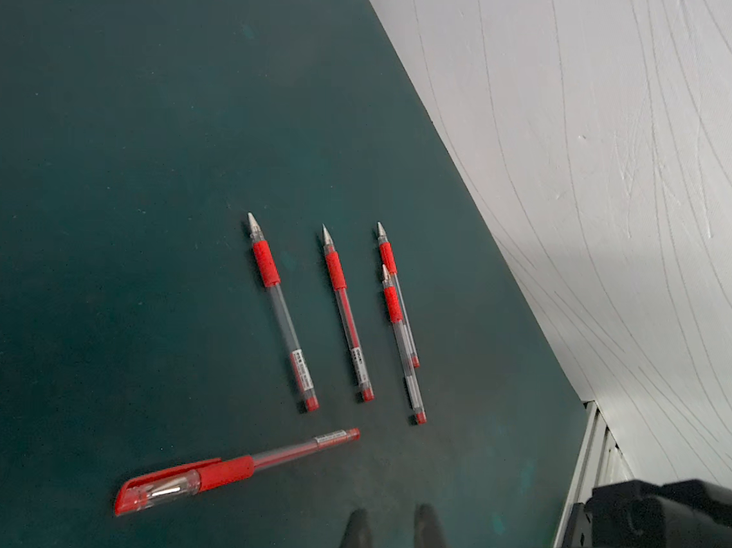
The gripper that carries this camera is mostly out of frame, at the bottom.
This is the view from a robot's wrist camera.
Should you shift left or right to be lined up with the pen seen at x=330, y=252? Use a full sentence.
With respect to the fingers, the pen seen at x=330, y=252 is located on the left.
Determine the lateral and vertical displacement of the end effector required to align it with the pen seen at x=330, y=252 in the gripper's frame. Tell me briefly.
Move 45 millimeters to the left and 40 millimeters down.
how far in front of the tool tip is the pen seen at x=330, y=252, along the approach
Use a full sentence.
The fingertips would come level with the pen seen at x=330, y=252 after a forward move of 262 millimeters.
